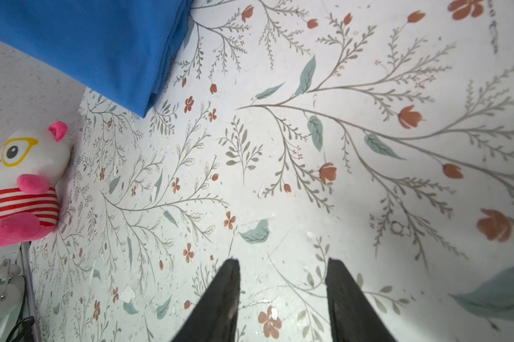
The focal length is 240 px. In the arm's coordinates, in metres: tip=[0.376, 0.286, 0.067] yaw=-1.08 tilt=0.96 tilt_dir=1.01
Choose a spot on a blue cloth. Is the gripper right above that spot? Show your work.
Blue cloth: at (86, 1)
Where the gripper would land: (330, 258)
Gap right in the picture ≈ -0.199 m
Gap up in the picture ≈ 0.213 m
Picture right, in the arm's axes = (cos(yaw), sin(yaw)) = (cos(-1.08), sin(-1.08)) = (0.471, -0.882)
Picture up, in the arm's axes = (-sin(yaw), cos(yaw)) = (0.882, 0.471)
Move = gap right × picture right + gap up × picture up = -0.199 × (0.471, -0.882) + 0.213 × (0.882, 0.471) = (0.094, 0.276) m
Goal = tip + move = (0.376, 0.286) + (0.094, 0.276) = (0.470, 0.562) m
Length of the move = √(0.094² + 0.276²) = 0.292 m
Lined up (within 0.02 m)? 0.292 ≥ 0.02, so no
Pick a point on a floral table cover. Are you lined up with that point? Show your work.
Floral table cover: at (382, 122)
Where the gripper would land: (330, 258)
Gap right in the picture ≈ 0.037 m
Gap up in the picture ≈ 0.067 m
Picture right, in the arm's axes = (cos(yaw), sin(yaw)) = (cos(-1.08), sin(-1.08)) = (0.471, -0.882)
Picture up, in the arm's axes = (-sin(yaw), cos(yaw)) = (0.882, 0.471)
Move = gap right × picture right + gap up × picture up = 0.037 × (0.471, -0.882) + 0.067 × (0.882, 0.471) = (0.077, -0.001) m
Goal = tip + move = (0.376, 0.286) + (0.077, -0.001) = (0.453, 0.285) m
Length of the move = √(0.077² + (-0.001)²) = 0.077 m
Lined up (within 0.02 m)? 0.077 ≥ 0.02, so no
